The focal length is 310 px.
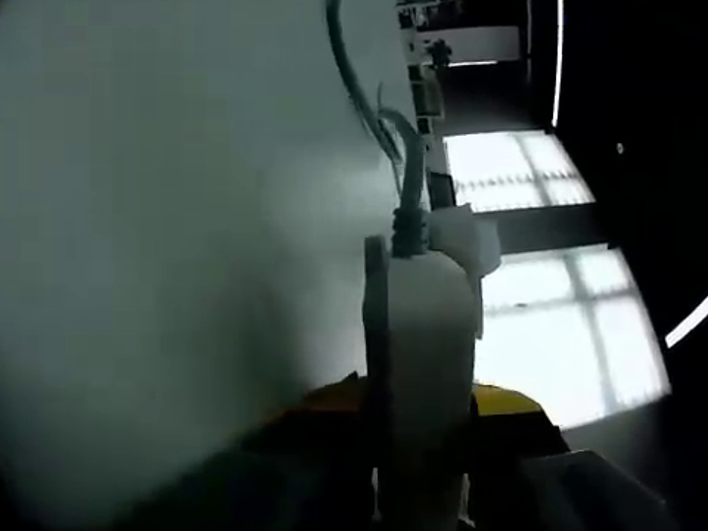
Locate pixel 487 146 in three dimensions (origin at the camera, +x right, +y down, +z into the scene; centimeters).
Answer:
(187.7, -170.6, 391.1)

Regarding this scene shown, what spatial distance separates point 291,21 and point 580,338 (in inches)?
115.22

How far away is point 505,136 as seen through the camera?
155.57 inches

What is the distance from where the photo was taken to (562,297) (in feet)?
7.852

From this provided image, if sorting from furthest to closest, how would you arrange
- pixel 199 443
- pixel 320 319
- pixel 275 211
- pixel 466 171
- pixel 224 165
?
1. pixel 466 171
2. pixel 320 319
3. pixel 275 211
4. pixel 224 165
5. pixel 199 443

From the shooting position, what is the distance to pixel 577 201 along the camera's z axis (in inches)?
115.59

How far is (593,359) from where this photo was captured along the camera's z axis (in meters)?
1.978

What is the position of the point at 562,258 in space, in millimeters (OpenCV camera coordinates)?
(2072, -32, 2599)

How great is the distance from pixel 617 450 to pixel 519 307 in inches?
65.09

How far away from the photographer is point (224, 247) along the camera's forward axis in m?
0.076

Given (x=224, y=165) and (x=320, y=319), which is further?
(x=320, y=319)

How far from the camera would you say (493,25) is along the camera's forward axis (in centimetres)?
372.4

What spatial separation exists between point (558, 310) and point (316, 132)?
291.6cm

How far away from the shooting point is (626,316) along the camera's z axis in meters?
2.015

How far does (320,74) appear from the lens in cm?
14.4

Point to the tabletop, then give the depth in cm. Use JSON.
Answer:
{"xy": [160, 208], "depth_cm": 5.4}

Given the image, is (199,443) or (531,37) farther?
(531,37)

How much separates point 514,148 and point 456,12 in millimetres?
2899
